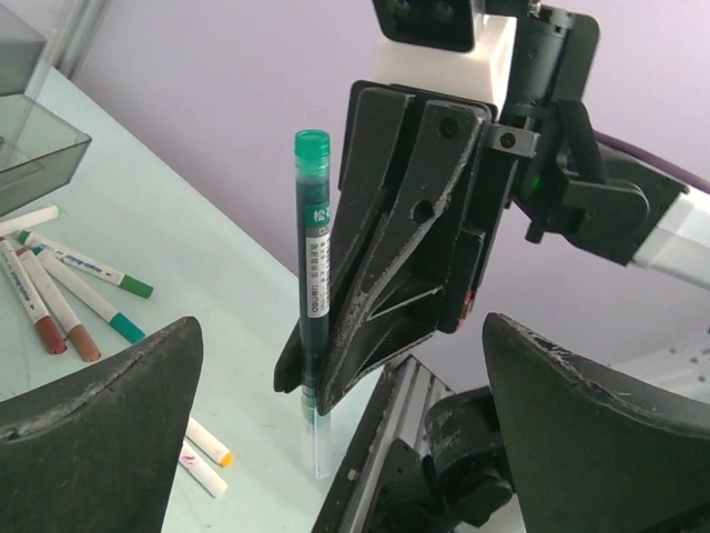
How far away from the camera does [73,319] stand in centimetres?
37.8

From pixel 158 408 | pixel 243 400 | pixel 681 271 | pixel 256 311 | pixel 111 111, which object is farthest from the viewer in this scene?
pixel 111 111

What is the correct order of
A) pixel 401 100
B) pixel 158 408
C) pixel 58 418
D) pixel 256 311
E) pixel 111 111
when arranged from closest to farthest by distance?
pixel 58 418
pixel 158 408
pixel 401 100
pixel 256 311
pixel 111 111

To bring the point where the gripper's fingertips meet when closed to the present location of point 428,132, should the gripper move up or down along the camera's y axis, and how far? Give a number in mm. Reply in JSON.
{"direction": "up", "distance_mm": 69}

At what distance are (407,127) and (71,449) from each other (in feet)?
0.509

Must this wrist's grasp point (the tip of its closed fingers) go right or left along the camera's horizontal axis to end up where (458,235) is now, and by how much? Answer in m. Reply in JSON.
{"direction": "right", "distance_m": 0.047}

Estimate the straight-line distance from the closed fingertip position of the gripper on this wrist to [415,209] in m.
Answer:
0.058

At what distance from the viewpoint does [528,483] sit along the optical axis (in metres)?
0.115

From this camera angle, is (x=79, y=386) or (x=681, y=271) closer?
(x=79, y=386)

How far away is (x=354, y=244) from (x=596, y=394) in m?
0.111

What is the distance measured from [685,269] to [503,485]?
0.201m

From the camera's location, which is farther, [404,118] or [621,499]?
[404,118]

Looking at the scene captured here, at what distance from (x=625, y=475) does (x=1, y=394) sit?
1.199 ft

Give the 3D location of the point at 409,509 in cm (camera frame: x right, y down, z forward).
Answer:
(4.9, 21.5, 42.0)

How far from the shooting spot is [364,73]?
2.183 ft

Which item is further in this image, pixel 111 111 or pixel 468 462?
pixel 111 111

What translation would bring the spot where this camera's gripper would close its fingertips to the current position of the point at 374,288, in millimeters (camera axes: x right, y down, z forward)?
(11, -10, 25)

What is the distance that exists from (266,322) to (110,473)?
484 millimetres

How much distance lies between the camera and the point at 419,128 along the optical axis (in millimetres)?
188

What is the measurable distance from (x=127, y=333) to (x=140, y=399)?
1.129 ft

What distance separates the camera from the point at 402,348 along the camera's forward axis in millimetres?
205

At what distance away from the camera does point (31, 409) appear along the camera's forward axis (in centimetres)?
7.7

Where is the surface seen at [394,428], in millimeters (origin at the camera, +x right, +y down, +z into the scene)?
(47, 192, 568)

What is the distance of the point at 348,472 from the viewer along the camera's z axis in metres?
0.473

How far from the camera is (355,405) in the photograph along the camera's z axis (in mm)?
563

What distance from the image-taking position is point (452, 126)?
0.179 meters

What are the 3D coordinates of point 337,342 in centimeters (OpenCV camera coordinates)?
(-0.6, 2.7, 16.7)
